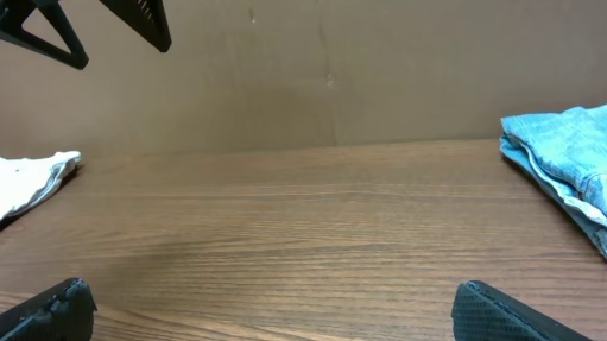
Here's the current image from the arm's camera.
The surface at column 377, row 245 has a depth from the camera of 16.1 in.
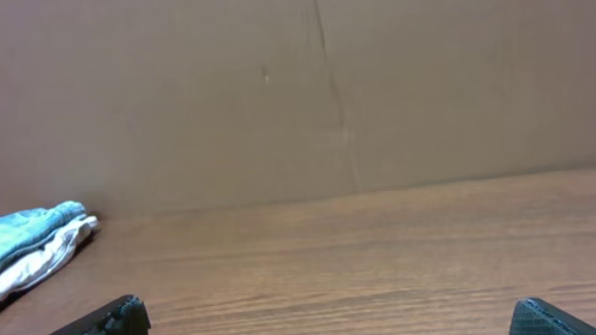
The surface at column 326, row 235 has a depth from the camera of 21.6 in.
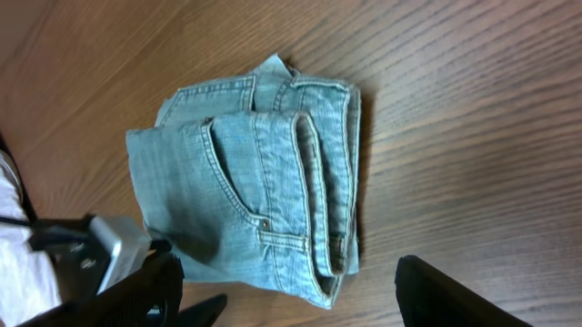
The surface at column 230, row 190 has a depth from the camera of 10.5 in.
